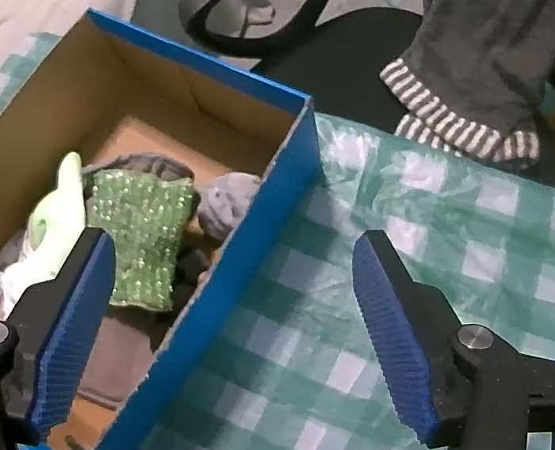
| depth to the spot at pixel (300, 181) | 38.4 centimeters |
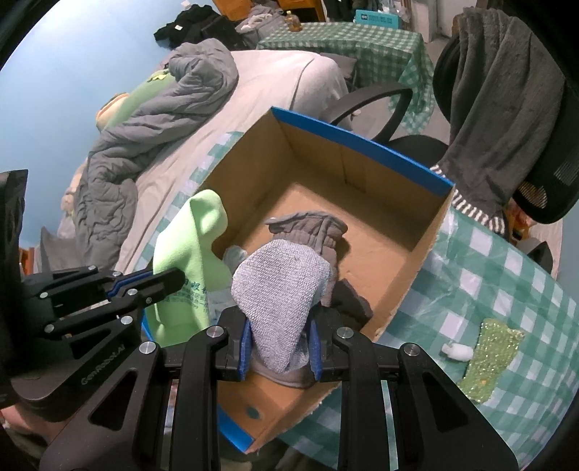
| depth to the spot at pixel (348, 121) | 108.6 centimeters |
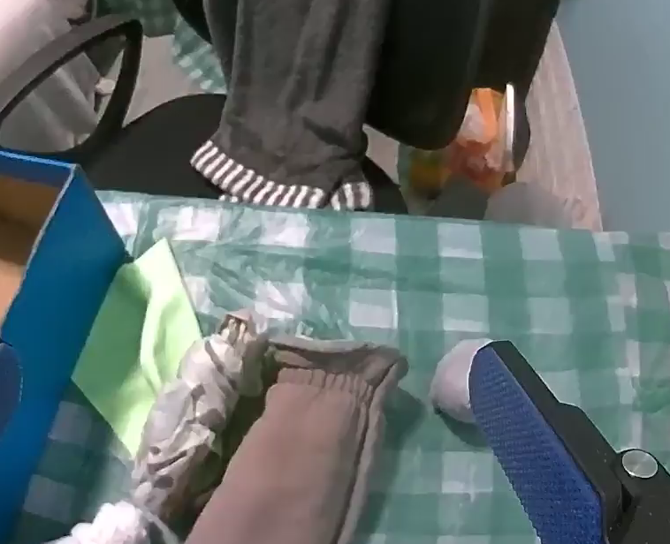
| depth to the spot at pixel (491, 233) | 43.1 centimeters |
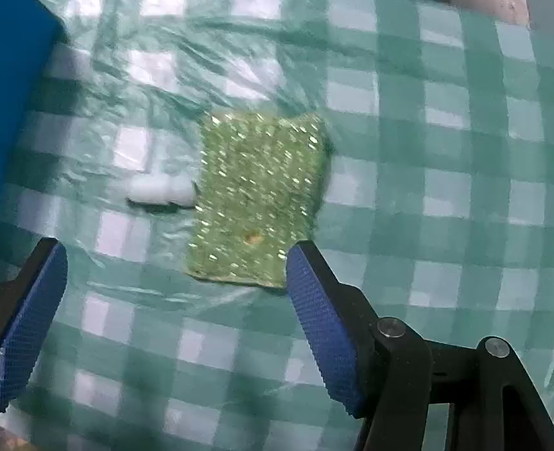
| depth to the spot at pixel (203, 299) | 24.7 centimeters |
